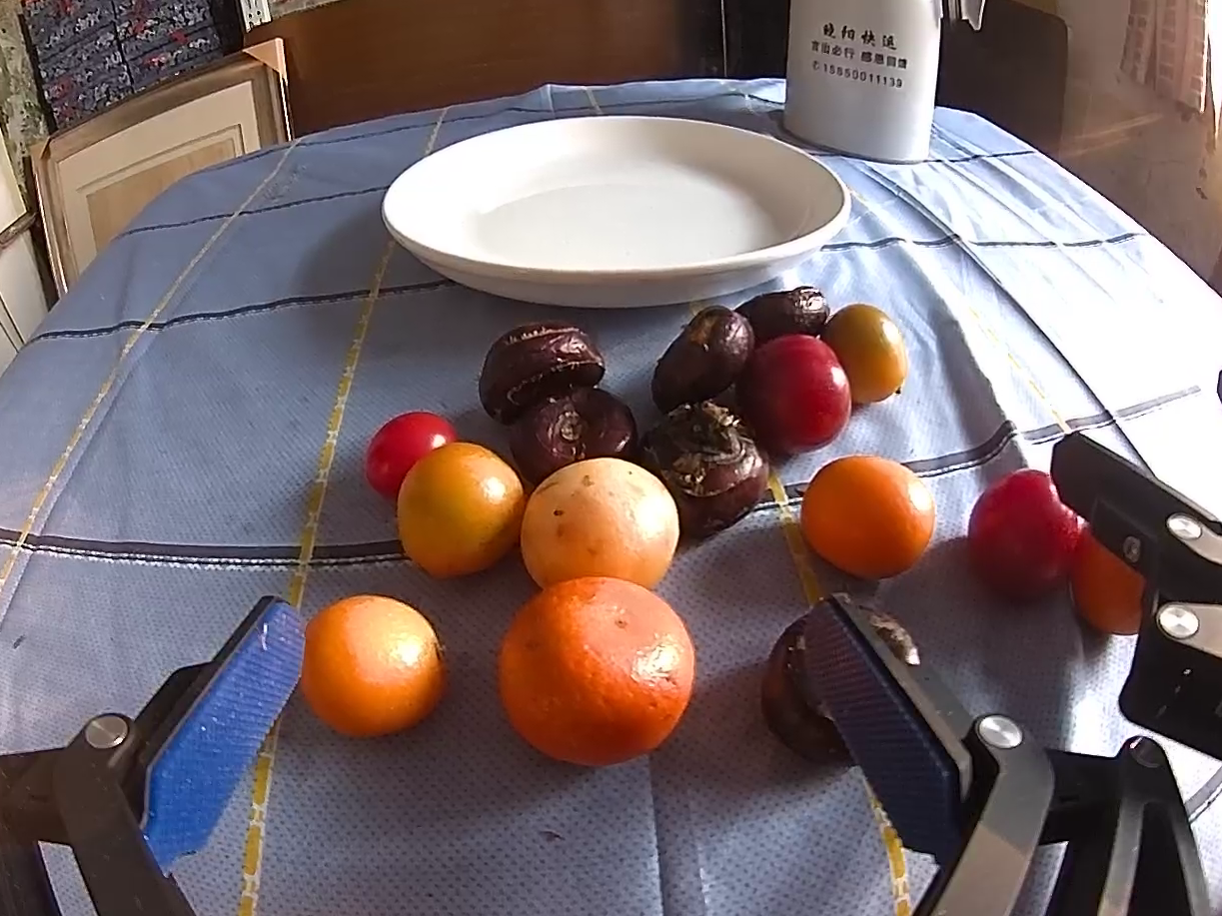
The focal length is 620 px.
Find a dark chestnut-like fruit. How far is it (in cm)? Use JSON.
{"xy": [537, 363], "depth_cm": 20.3}
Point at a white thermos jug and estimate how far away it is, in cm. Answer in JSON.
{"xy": [863, 1], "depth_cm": 34.9}
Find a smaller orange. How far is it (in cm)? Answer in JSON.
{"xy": [370, 669], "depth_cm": 12.8}
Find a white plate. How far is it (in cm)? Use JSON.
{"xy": [575, 209], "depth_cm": 35.5}
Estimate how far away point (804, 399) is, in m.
0.186
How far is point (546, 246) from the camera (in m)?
0.319
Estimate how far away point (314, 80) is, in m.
1.002
